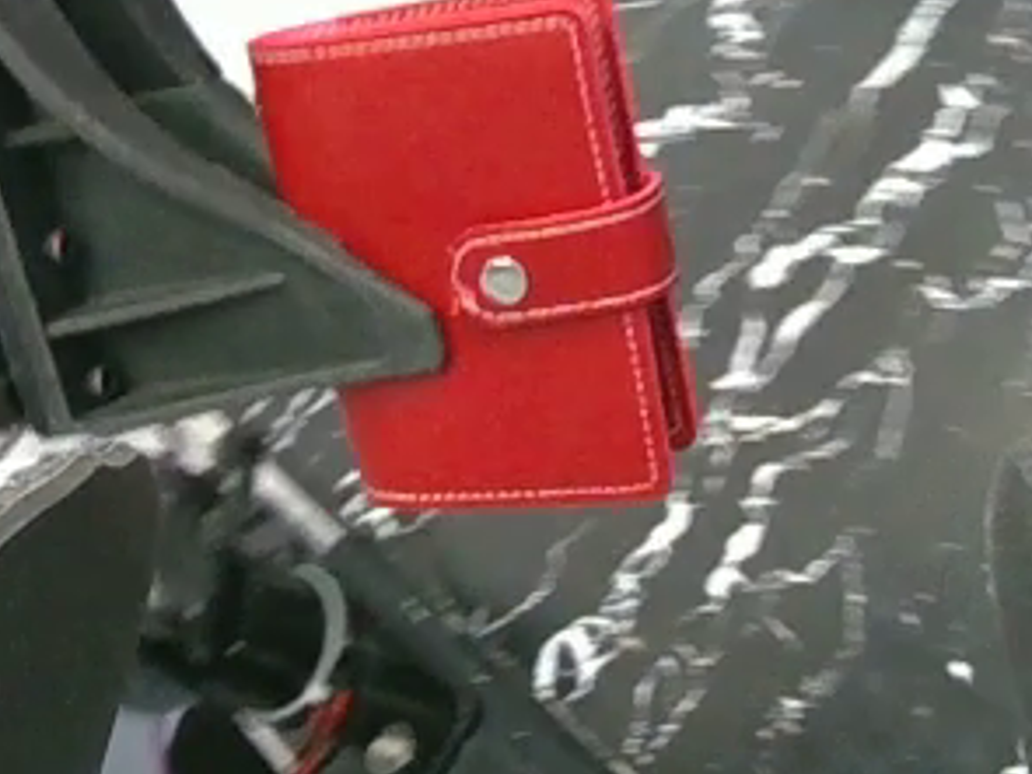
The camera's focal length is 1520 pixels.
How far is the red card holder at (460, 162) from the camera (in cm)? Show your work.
True size ≈ 10.6 cm
Opposite edges: (422, 3), (550, 506)
Size in the image = √((550 - 422)² + (506 - 3)²) = 519 px
Distance = focal length · true size / size in the image = 1520 · 10.6 / 519 = 31.0 cm
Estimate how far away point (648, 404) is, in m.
0.31
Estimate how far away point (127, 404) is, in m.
0.31
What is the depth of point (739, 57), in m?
0.65
